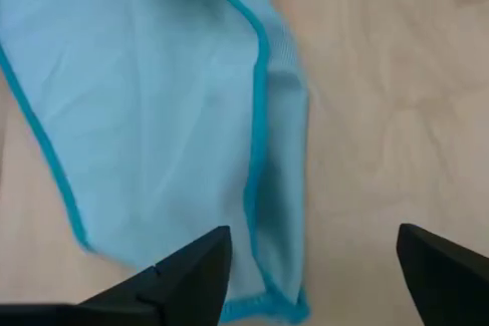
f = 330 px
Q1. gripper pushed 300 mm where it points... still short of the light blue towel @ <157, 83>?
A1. No

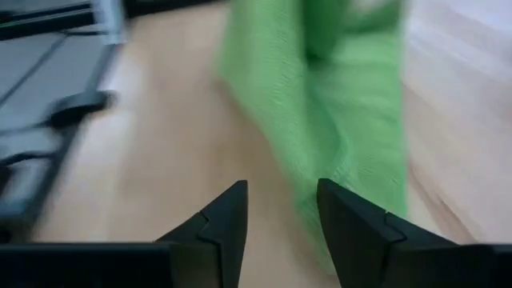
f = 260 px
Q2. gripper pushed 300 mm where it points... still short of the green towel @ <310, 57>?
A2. No

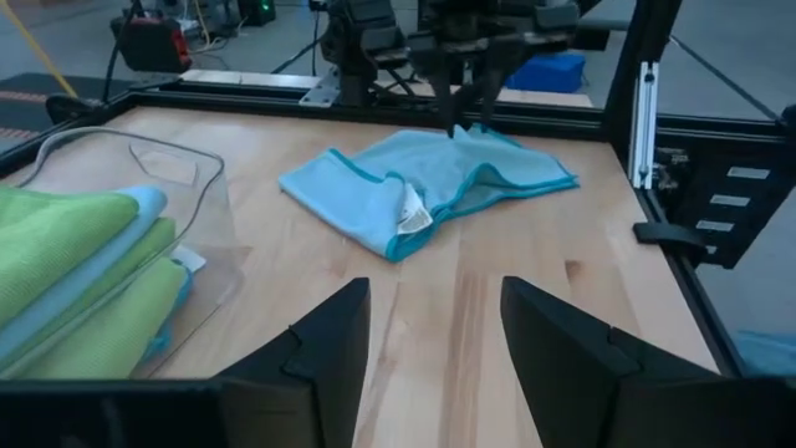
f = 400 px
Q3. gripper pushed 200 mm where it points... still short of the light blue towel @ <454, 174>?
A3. Yes

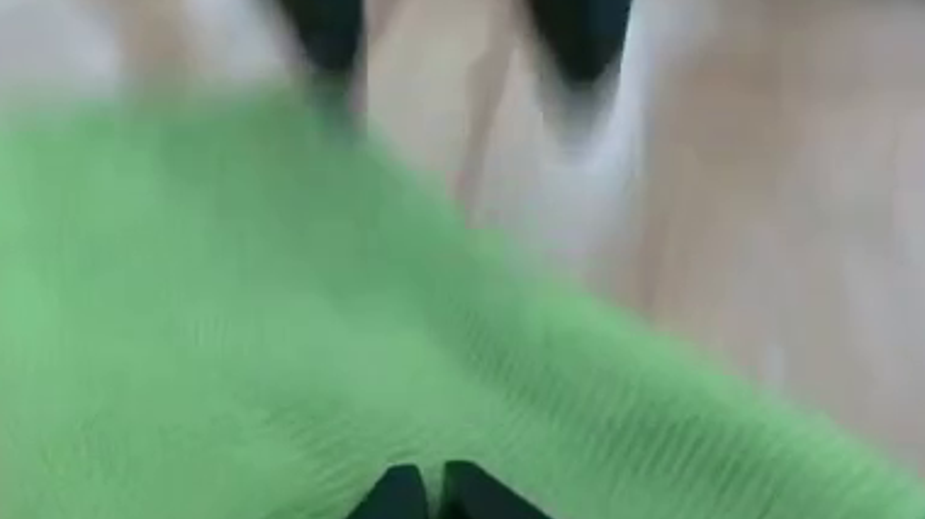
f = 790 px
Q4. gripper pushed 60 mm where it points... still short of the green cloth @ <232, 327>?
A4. No

